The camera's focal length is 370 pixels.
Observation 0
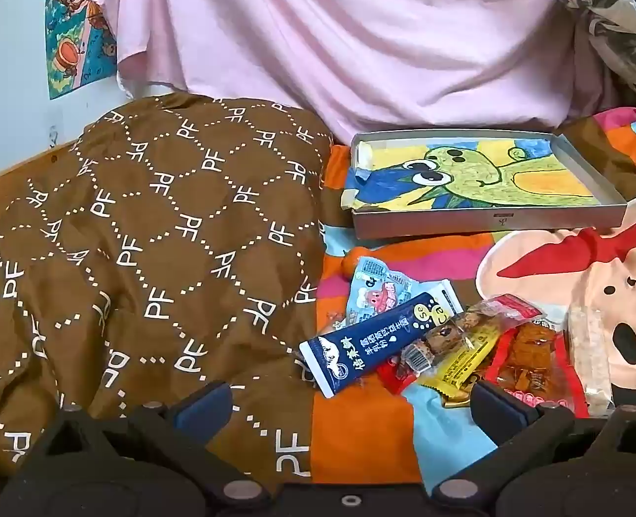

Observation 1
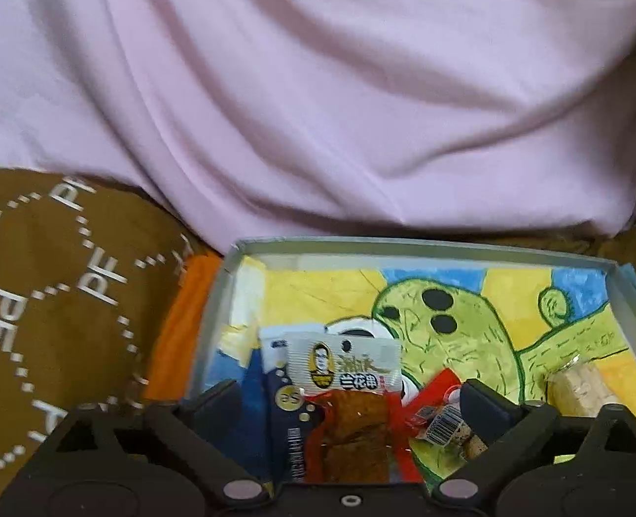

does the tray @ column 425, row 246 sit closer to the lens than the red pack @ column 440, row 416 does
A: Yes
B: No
B
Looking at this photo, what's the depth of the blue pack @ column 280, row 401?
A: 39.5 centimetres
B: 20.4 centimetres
B
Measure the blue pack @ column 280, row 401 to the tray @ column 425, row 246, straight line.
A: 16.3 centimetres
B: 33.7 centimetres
A
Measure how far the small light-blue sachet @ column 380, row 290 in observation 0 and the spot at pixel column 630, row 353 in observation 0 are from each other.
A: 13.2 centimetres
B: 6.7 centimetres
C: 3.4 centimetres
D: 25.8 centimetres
D
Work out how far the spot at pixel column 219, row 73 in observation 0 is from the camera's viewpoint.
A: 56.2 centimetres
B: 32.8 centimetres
A
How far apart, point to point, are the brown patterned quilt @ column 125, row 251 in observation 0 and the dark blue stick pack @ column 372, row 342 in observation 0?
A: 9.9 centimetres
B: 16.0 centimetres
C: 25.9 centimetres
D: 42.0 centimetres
C
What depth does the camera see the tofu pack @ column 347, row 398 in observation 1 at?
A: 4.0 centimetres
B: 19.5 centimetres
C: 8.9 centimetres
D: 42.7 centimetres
B
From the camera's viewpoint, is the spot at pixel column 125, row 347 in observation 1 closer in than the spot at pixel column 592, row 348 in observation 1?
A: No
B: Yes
B
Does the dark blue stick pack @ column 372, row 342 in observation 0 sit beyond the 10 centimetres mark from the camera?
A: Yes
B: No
A
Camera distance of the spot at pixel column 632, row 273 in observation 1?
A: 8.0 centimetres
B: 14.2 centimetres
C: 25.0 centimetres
C
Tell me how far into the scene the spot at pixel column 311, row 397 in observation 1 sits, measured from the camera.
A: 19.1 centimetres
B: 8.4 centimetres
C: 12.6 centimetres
A
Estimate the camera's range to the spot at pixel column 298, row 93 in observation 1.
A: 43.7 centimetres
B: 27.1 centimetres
B
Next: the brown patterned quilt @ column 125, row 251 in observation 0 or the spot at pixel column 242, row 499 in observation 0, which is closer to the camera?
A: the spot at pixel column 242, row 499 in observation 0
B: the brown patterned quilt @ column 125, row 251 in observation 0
A
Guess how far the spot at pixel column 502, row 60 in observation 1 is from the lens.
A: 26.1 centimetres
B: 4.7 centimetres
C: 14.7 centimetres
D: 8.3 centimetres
A
